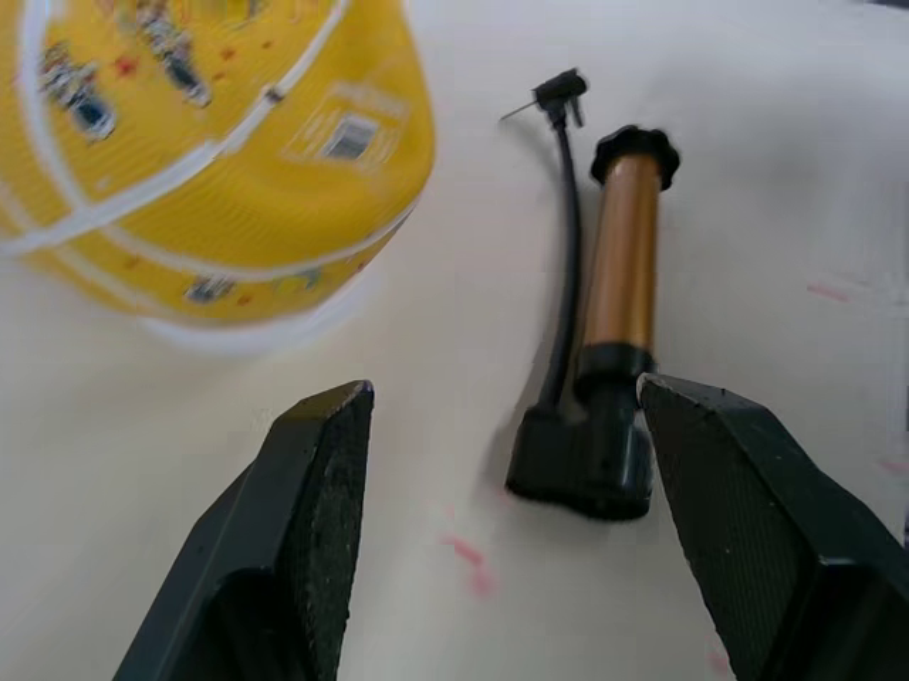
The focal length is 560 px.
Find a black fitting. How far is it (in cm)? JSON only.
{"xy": [629, 141], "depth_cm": 28.0}
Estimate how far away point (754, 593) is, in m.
0.07
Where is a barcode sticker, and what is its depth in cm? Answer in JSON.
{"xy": [351, 138], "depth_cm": 18.0}
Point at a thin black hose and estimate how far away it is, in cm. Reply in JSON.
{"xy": [550, 393], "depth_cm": 21.0}
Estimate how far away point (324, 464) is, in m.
0.07
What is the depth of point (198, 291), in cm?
17.0
